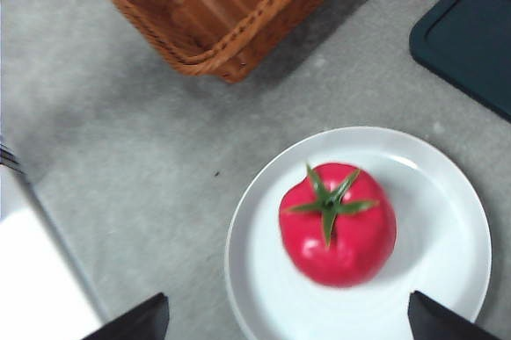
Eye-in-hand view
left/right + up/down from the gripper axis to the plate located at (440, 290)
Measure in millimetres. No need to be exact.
The sideways and vertical offset from the gripper's axis to the plate located at (440, 290) is 101 mm to the right and 74 mm down.
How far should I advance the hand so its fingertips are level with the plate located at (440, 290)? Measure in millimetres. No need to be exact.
Roughly 124 mm ahead of the tips.
